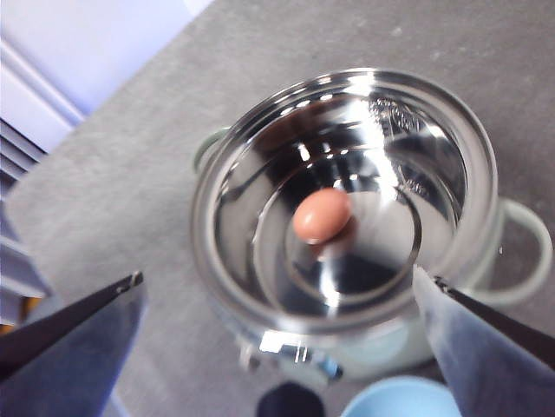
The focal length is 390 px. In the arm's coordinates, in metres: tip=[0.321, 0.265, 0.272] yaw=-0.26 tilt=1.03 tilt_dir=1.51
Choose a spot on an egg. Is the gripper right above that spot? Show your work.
Egg: pixel (321, 216)
Going straight down, the gripper lands at: (364, 396)
Error right in the picture ≈ -0.016 m
Error up in the picture ≈ 0.138 m
Picture right, in the arm's axes = (cos(yaw), sin(yaw)) = (cos(-0.26), sin(-0.26)) = (0.966, -0.257)
Picture up, in the arm's axes = (-sin(yaw), cos(yaw)) = (0.257, 0.966)
Move = error right · picture right + error up · picture up = -0.016 · (0.966, -0.257) + 0.138 · (0.257, 0.966) = (0.020, 0.137) m
Target = tip + move = (0.321, 0.265) + (0.020, 0.137) = (0.341, 0.402) m
Distance to move = √(0.020² + 0.137²) = 0.138 m
Lined up (within 0.02 m)? 0.138 ≥ 0.02, so no
